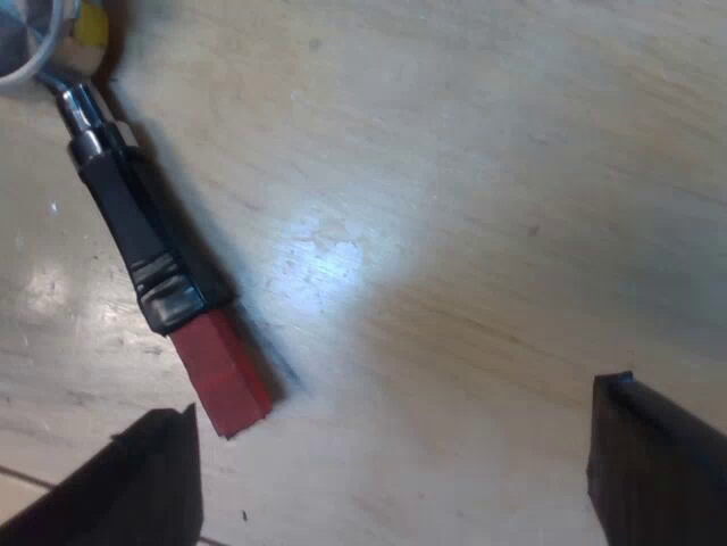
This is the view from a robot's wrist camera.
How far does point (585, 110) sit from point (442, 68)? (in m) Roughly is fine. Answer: roughly 0.06 m
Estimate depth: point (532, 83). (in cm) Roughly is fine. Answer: roughly 28 cm
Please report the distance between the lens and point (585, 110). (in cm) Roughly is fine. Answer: roughly 28 cm
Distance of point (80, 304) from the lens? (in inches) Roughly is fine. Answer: roughly 12 in
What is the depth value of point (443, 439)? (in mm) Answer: roughly 291 mm
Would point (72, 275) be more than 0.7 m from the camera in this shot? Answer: no
